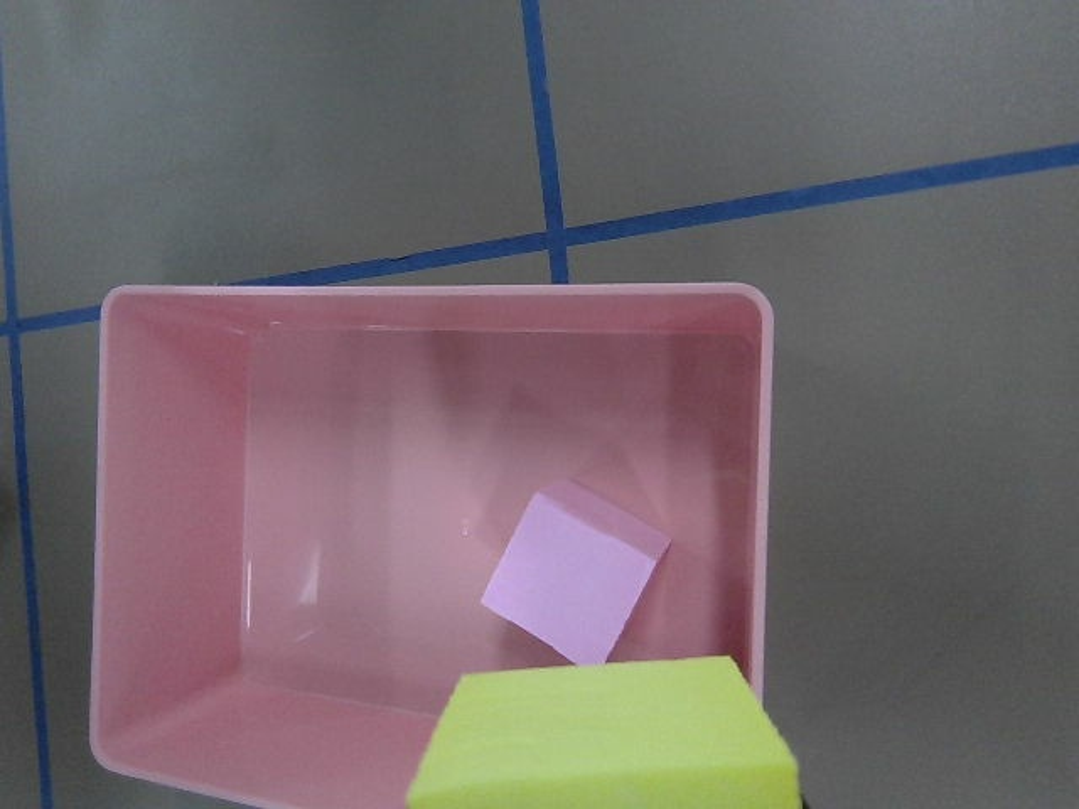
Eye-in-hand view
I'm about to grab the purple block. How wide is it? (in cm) 6.4cm wide.
